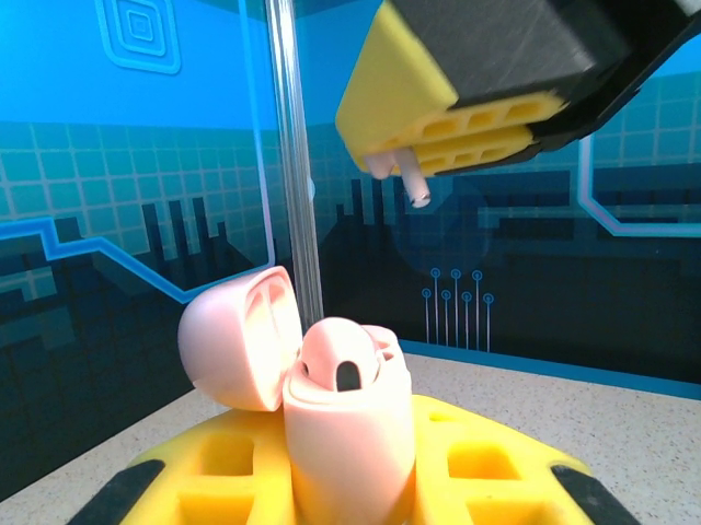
depth to point (56, 141) = 50 cm.
depth of the pale pink charging case seen at (351, 439) = 6 cm.
point (464, 429) camera distance = 7 cm.
point (27, 377)/point (640, 381) farther from lens = Point (640, 381).
